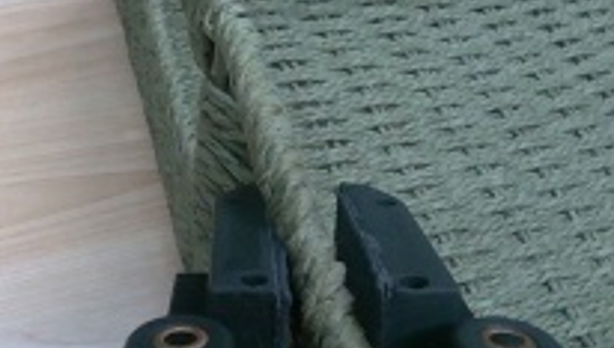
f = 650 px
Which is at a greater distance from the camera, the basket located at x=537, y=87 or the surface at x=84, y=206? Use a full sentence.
For the basket located at x=537, y=87 versus the surface at x=84, y=206, the deeper object is the basket located at x=537, y=87.

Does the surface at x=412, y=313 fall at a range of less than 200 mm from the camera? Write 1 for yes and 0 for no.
1

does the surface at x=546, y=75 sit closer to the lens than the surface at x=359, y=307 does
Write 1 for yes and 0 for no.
0

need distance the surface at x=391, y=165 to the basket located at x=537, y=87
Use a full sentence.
The real-world distance between the surface at x=391, y=165 and the basket located at x=537, y=87 is approximately 74 mm.

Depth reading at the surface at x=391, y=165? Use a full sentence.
The estimated depth of the surface at x=391, y=165 from the camera is 224 mm.

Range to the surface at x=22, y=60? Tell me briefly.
The depth at the surface at x=22, y=60 is 251 mm.

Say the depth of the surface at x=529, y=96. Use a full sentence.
Measured from the camera, the surface at x=529, y=96 is 255 mm away.

